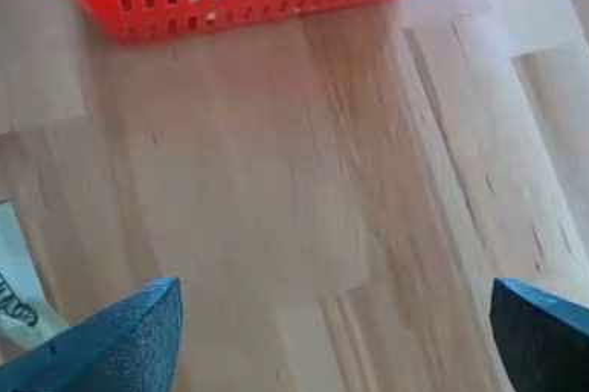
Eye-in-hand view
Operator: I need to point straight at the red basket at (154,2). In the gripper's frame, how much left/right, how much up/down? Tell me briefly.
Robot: Move 5.2 centimetres left and 6.3 centimetres up.
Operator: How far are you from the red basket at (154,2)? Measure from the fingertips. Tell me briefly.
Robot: It's 10.5 centimetres.
